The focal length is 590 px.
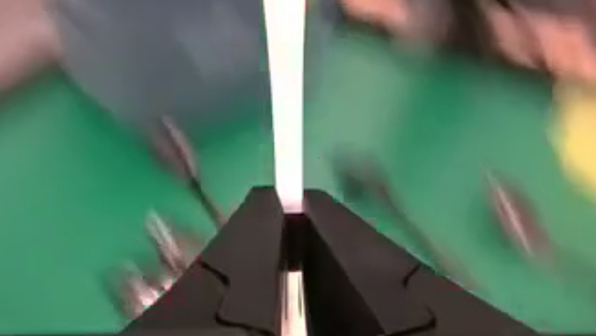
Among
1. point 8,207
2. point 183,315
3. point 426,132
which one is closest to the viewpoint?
point 183,315

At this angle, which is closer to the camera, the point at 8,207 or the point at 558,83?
the point at 8,207

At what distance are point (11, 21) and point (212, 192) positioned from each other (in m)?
2.169

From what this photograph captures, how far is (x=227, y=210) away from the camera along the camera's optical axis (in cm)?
47.2

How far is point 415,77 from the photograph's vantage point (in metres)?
0.695

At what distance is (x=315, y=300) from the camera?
0.091 m

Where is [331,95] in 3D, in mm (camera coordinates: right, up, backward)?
(35, 78, -635)

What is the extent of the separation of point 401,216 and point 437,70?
0.280 meters

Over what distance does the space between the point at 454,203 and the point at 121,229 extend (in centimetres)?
28.0

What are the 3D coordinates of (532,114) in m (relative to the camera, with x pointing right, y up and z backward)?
(0.255, 0.061, -0.673)

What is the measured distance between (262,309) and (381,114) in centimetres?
56.8

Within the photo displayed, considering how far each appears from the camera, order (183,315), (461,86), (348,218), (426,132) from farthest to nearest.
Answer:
1. (461,86)
2. (426,132)
3. (348,218)
4. (183,315)

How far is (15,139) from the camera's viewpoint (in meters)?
0.489

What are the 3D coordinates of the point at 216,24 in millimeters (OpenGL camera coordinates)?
(-98, 172, -691)

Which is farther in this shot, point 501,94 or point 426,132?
point 501,94

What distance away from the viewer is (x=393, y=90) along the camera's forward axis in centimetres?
66.4

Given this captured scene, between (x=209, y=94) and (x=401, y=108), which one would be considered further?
(x=401, y=108)

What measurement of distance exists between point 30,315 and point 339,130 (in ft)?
1.079

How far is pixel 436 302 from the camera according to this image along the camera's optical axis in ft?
0.224

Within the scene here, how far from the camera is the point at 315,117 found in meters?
0.595

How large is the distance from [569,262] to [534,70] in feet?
1.084

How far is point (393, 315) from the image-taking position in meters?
0.065

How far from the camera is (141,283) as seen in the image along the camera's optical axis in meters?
0.400
